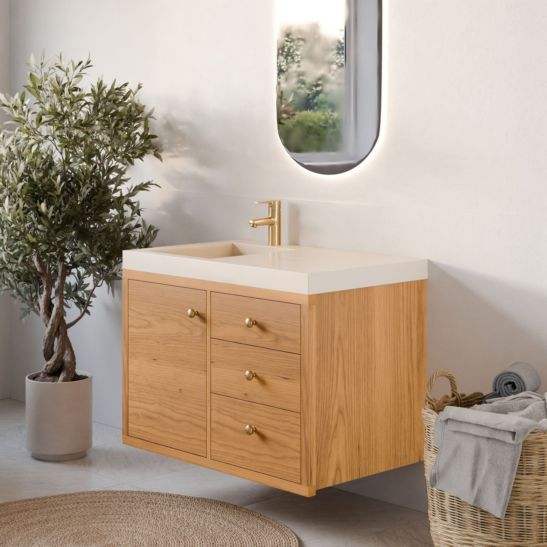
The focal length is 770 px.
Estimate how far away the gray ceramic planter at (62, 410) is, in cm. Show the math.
Edges: (78, 371), (78, 458)
True span ≈ 34.5 cm
Span in the image = 458 - 371 = 87 px
Distance = focal length × true span / span in the image = 770 × 34.5 / 87 = 305.3 cm
